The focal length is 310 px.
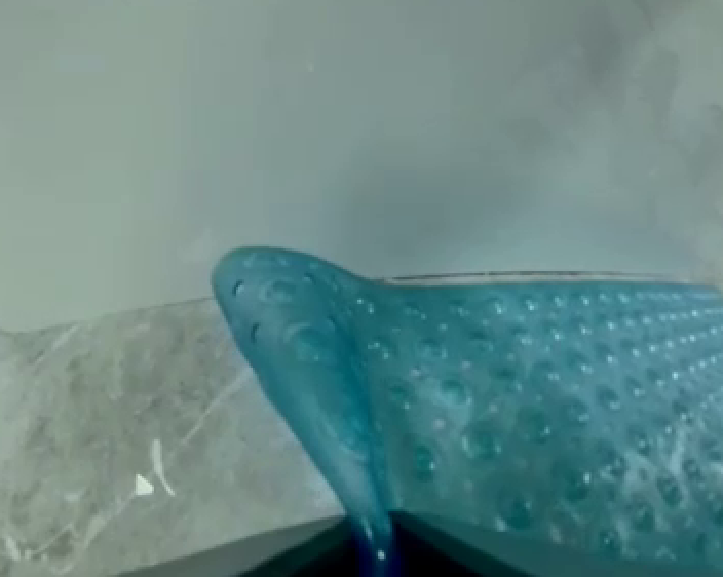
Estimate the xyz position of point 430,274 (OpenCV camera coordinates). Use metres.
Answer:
(0.079, -0.018, 0.356)

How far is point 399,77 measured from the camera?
0.241m

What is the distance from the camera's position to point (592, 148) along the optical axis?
31.0 cm

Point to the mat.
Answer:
[557,417]

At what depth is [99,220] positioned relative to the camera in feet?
0.771

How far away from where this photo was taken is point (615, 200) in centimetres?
35.7

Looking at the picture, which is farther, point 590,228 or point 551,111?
point 590,228

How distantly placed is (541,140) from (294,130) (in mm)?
242

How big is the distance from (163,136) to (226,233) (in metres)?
0.097

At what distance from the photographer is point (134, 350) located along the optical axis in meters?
0.251

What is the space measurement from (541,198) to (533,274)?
0.109 m

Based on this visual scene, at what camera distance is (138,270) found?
0.268 m

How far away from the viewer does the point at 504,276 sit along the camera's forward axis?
0.384 m

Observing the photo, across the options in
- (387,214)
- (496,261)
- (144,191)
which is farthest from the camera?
(496,261)

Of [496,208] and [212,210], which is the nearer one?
[212,210]

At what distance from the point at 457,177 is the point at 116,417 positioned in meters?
0.371

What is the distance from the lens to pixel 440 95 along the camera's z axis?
10.03 inches

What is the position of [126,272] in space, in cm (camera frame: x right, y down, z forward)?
(-22.7, -2.6, 26.5)
